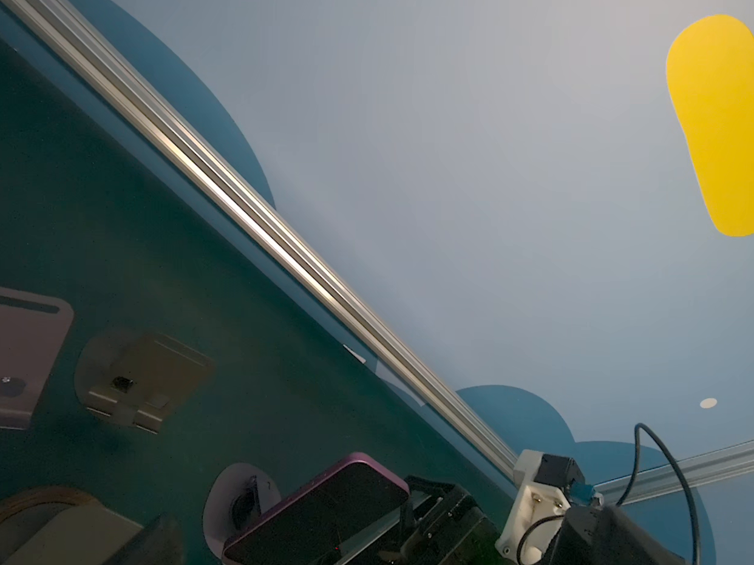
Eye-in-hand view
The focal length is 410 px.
### left/right distance from the fingertips to the purple phone @ (357,490)
(in m) Roughly is fine. Answer in a sentence.
To be in line with the purple phone @ (357,490), the fingertips should slide 0.02 m to the left.

### By how much should the gripper move forward to bring its tips level with the purple phone @ (357,490), in m? Roughly is fine. Answer in a sentence.
Along the gripper's pointing direction, the purple phone @ (357,490) lies ahead of the fingertips by 0.15 m.

